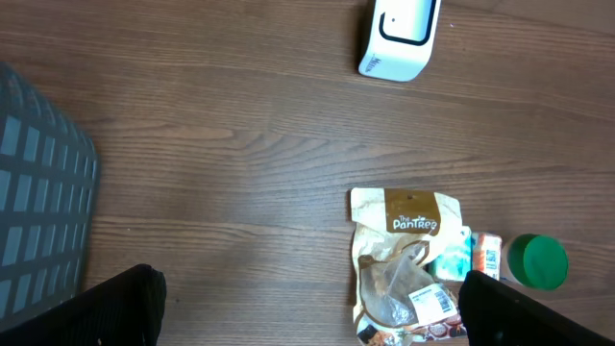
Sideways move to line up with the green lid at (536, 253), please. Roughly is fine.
0.28 meters right.

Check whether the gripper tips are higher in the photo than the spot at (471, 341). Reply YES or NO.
YES.

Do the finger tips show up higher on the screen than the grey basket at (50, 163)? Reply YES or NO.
NO.

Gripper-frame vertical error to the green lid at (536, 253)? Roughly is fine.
The up/down offset of the green lid at (536, 253) from the tool axis, in the gripper frame, is 0.18 meters down.

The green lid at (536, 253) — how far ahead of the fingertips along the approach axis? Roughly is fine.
0.23 meters ahead.

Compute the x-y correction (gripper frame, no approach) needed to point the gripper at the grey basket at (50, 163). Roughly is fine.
The gripper should go 0.21 meters left and 0.03 meters down.

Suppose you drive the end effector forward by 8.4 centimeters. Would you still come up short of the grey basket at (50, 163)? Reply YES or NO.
YES.

